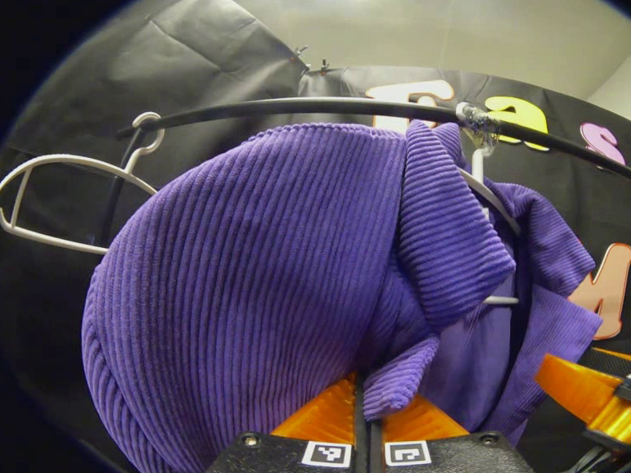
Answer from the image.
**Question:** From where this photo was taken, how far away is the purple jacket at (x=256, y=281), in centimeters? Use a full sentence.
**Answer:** The camera is separated from the purple jacket at (x=256, y=281) by 9.3 centimeters.

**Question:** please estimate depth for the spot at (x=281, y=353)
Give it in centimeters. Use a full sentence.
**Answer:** The camera is separated from the spot at (x=281, y=353) by 9.8 centimeters.

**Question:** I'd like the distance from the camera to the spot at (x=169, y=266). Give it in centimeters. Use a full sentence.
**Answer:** From the viewpoint of this photo, the spot at (x=169, y=266) is 8.6 centimeters away.

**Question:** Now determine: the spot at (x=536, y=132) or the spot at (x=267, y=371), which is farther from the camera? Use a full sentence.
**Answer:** Out of the spot at (x=536, y=132) and the spot at (x=267, y=371), the one further from the camera is the spot at (x=536, y=132).

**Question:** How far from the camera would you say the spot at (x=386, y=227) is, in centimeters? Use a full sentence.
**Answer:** The spot at (x=386, y=227) sits 10.2 centimeters from the camera.

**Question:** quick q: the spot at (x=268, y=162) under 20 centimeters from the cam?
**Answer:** Yep.

